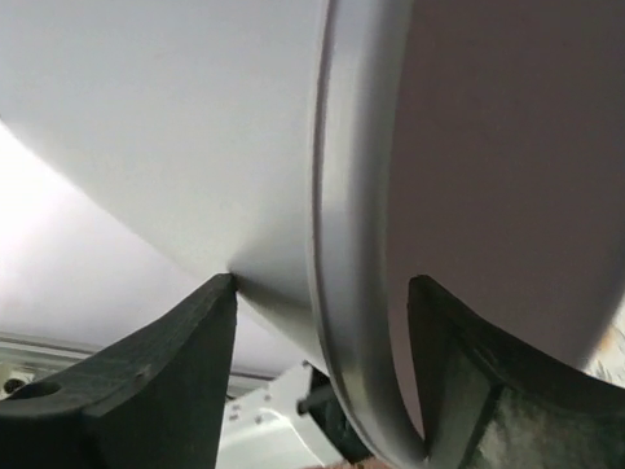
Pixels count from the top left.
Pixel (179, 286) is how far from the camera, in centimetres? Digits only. 75.3
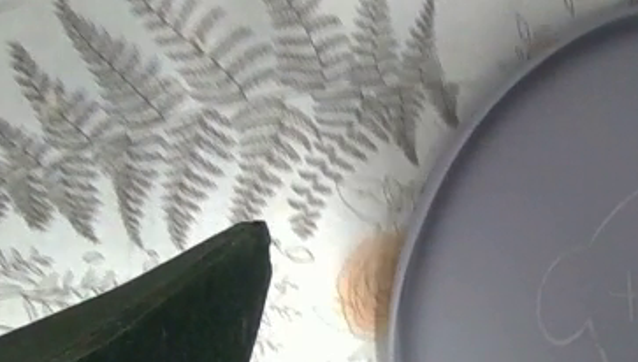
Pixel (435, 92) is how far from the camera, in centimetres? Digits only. 25.8
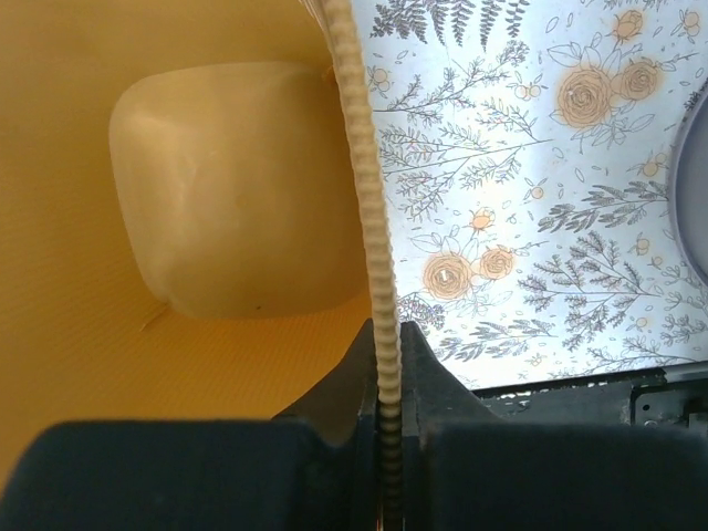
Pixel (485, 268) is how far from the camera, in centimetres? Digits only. 38.4
